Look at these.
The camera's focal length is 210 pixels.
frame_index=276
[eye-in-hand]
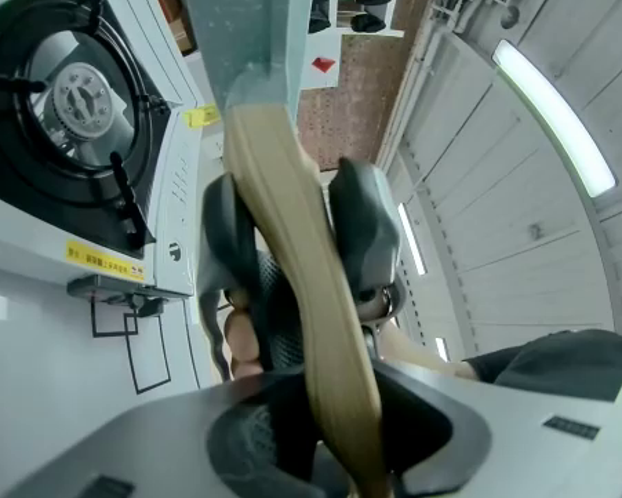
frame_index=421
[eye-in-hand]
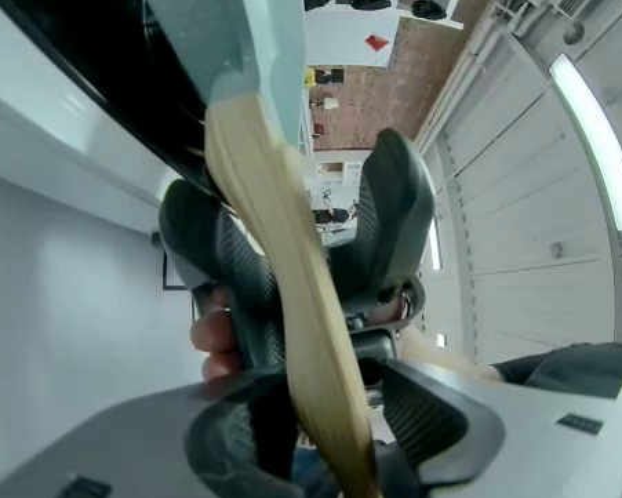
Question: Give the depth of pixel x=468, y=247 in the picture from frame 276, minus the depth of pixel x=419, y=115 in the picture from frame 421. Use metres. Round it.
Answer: -0.5 m

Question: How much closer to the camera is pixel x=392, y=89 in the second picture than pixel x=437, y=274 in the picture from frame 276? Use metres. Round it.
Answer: 0.5 m

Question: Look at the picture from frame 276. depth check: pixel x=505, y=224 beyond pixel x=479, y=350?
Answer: no

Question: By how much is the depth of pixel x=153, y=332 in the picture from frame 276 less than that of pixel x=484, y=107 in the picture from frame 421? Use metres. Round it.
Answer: 1.4 m

